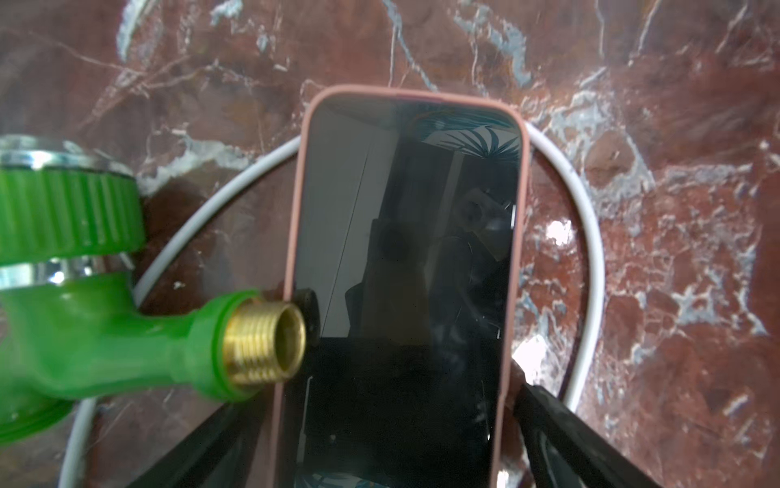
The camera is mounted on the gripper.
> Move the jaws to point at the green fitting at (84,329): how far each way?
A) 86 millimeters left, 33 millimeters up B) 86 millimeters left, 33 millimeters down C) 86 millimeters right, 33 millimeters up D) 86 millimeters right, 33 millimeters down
A) 86 millimeters left, 33 millimeters up
